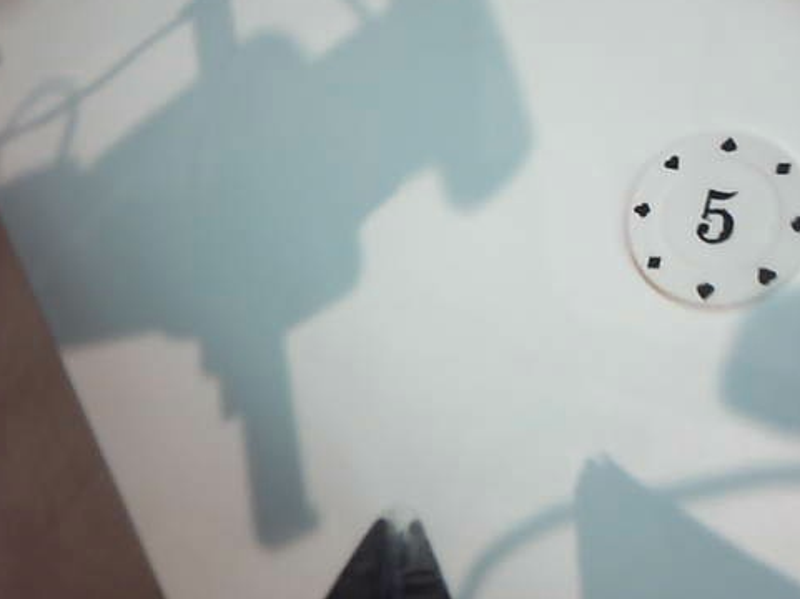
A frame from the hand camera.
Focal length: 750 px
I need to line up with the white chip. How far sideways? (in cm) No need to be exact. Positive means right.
6

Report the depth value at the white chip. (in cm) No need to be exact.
16

